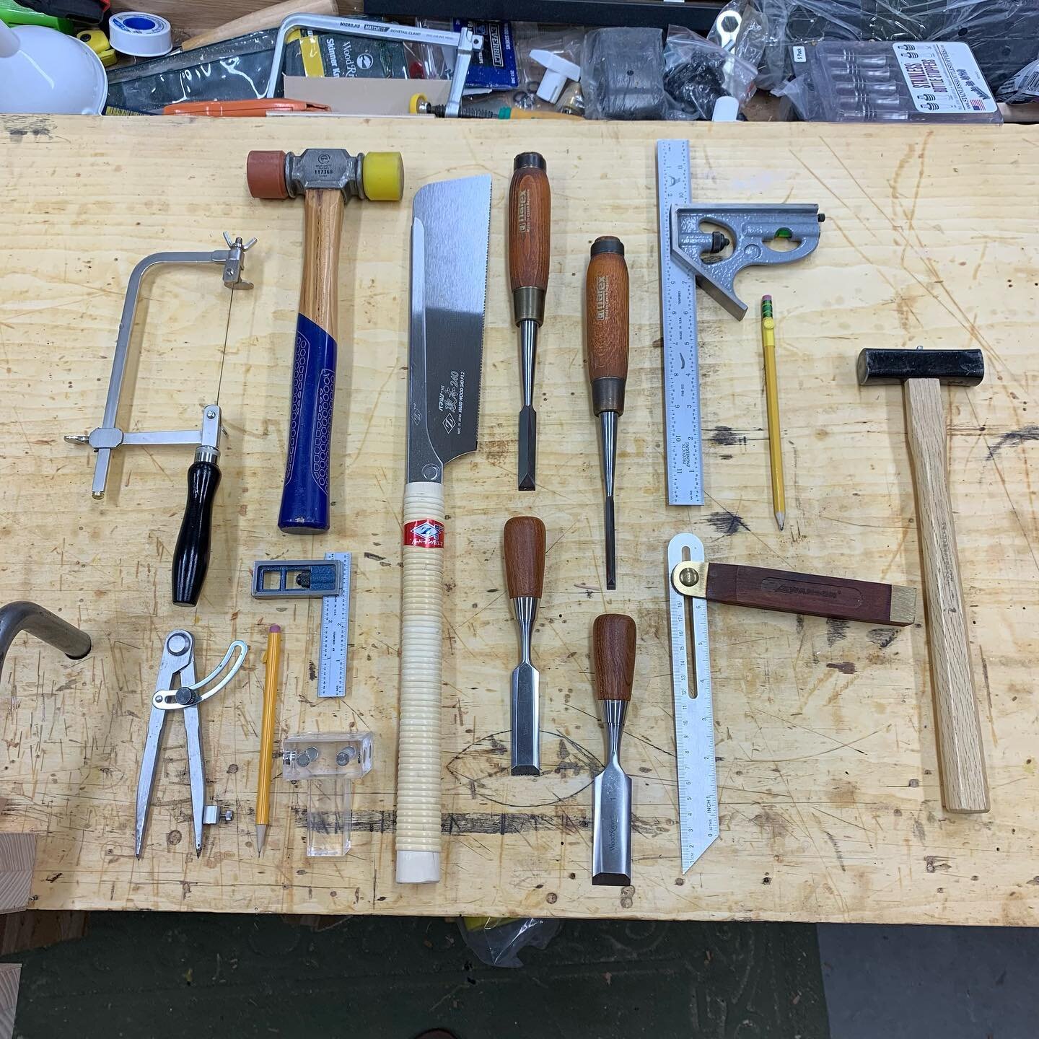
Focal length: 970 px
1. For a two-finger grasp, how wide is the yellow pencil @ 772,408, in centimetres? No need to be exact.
Around 1 cm, I'd say.
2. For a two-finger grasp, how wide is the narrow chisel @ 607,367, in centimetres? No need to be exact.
Around 3 cm, I'd say.
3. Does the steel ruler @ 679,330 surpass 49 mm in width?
Nope.
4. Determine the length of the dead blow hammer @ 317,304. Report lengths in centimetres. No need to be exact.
It comes to about 32 cm.
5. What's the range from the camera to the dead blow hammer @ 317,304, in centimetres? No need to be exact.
Roughly 81 cm.
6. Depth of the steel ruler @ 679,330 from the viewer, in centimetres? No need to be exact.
Roughly 82 cm from the viewpoint.
